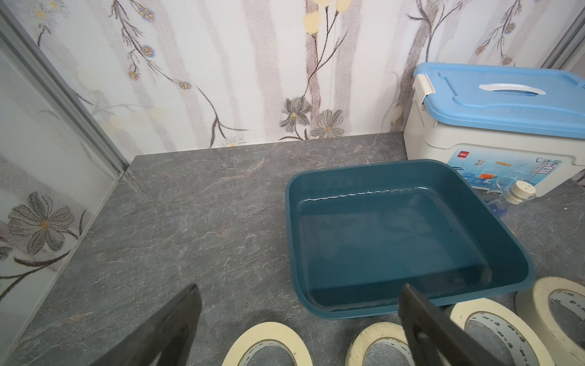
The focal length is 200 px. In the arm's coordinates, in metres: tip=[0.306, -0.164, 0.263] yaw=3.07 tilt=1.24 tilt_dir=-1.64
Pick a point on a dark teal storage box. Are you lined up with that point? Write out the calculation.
Dark teal storage box: pixel (291, 196)
Spot straight below the gripper: (296, 357)
Gap right in the image: about -0.010 m
Gap up in the image: about 0.228 m
Image right, in the arm's axes = (cos(yaw), sin(yaw)) = (cos(3.07), sin(3.07)) = (-0.997, 0.072)
Image up, in the arm's axes = (-sin(yaw), cos(yaw)) = (-0.072, -0.997)
Move = gap right * image right + gap up * image up = -0.010 * (-0.997, 0.072) + 0.228 * (-0.072, -0.997) = (-0.006, -0.228) m
Goal = tip + move = (0.306, -0.164) + (-0.006, -0.228) = (0.300, -0.392) m
Distance to move = sqrt((-0.006)^2 + (-0.228)^2) = 0.228 m
Lined up (within 0.02 m)? 0.228 >= 0.02, so no
